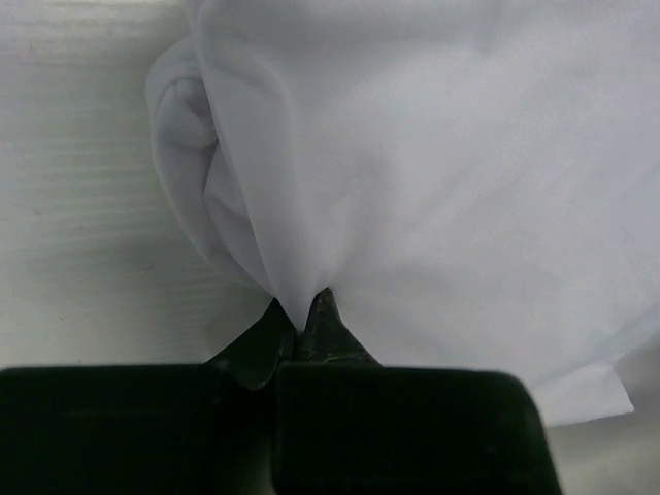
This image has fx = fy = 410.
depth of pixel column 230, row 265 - 13.7 cm
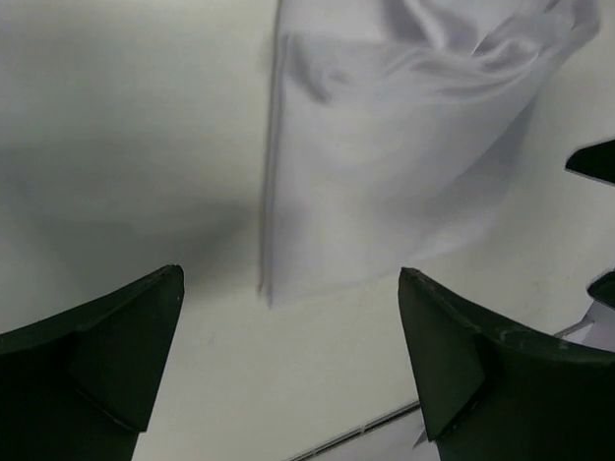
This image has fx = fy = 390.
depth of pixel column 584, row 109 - 34.0 cm
